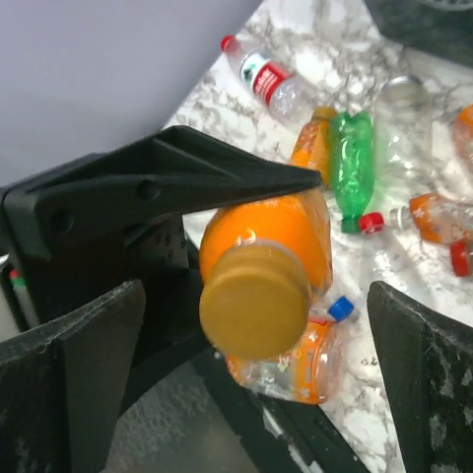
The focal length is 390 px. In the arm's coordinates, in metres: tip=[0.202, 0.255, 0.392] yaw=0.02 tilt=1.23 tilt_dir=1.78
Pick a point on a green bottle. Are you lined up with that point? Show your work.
Green bottle: at (351, 132)
Going straight down, the gripper lands at: (254, 289)
Offset right in the image ≈ -0.037 m, ignoring height (the point only appears right of the landing spot because of the viewpoint)
Offset up in the image ≈ 0.259 m
Image right, in the arm's axes = (cos(yaw), sin(yaw)) = (cos(0.02), sin(0.02)) = (1.000, 0.020)
Image up, in the arm's axes = (-sin(yaw), cos(yaw)) = (-0.020, 1.000)
Move = offset right · image right + offset up · image up = -0.037 · (1.000, 0.020) + 0.259 · (-0.020, 1.000) = (-0.042, 0.258) m
Goal = tip + move = (0.202, 0.255) + (-0.042, 0.258) = (0.160, 0.513) m
Distance to move = √((-0.042)² + 0.258²) = 0.261 m
Lined up (within 0.02 m)? 0.261 ≥ 0.02, so no
